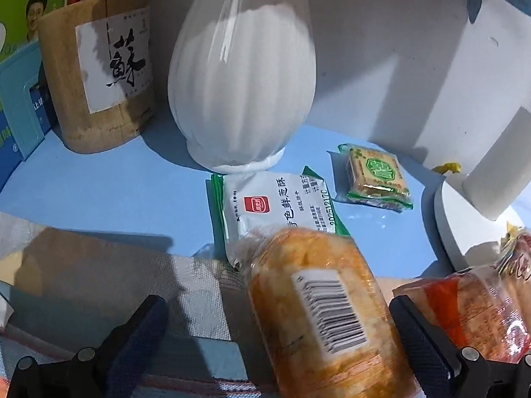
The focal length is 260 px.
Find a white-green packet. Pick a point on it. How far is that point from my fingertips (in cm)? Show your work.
Where the fingertips would meet: at (273, 288), depth ≈ 13.1 cm
White-green packet: at (277, 206), depth ≈ 13.4 cm
Ahead = object depth - fingertip depth = 13.4 - 13.1 = 0.3 cm
Right of the fingertips ≈ 0.2 cm
Down from the fingertips ≈ -4.2 cm
Total distance = √(ahead² + right² + down²) = √(0.3² + 0.2² + (-4.2)²) = 4.2 cm
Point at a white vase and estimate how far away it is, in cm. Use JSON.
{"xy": [242, 75], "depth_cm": 10.7}
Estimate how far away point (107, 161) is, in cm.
16.3
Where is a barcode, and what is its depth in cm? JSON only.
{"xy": [326, 326], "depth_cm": 7.5}
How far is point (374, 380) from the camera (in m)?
0.067
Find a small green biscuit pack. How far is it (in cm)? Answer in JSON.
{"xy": [376, 173], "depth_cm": 17.3}
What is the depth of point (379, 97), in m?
0.194
